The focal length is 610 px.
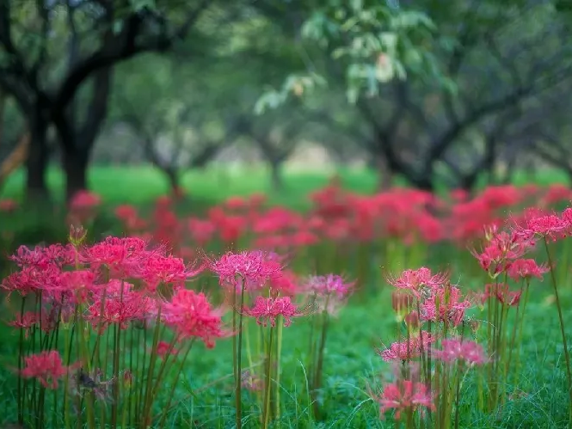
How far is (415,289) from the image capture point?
7.19ft

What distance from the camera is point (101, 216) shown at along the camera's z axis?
10442 mm

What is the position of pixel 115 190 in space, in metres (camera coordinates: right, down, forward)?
(-6.36, -0.90, 23.23)

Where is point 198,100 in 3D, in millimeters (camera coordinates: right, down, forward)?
(-2894, -3788, 20369)

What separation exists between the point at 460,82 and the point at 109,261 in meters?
12.6

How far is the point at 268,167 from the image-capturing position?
101 feet

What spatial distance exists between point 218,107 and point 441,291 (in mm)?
18792

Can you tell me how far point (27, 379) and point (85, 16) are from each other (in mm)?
7210

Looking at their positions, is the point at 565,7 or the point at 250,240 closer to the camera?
the point at 565,7

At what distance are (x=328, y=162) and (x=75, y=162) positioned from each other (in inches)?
1601

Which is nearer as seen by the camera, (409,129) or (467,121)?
(467,121)

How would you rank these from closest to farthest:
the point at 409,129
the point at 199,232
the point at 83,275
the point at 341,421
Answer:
the point at 83,275 → the point at 341,421 → the point at 199,232 → the point at 409,129

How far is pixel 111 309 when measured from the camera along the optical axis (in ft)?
7.59

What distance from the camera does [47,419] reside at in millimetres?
3261

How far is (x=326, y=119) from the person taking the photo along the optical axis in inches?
689

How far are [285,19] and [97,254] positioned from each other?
8093 millimetres

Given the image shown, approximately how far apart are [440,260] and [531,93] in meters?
4.18

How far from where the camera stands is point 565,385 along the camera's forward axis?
3039 millimetres

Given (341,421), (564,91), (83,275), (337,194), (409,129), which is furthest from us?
(409,129)

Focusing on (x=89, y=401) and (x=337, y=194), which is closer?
(x=89, y=401)

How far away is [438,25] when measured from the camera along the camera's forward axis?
917cm

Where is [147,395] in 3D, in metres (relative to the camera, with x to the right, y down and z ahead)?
(-0.52, 0.68, 2.31)

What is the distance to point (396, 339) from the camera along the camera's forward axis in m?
2.68
